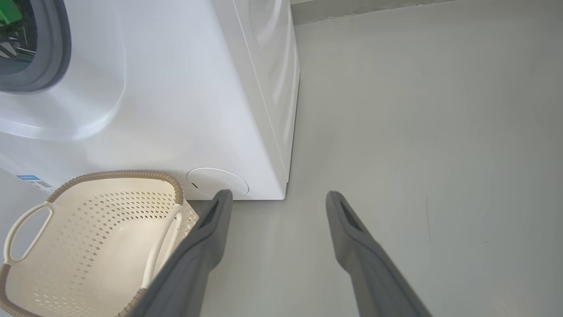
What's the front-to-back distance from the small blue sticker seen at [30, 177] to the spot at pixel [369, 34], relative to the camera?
255 mm
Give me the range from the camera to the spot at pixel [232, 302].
364 mm
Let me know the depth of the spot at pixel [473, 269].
323 mm
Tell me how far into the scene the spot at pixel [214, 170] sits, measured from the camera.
363 mm
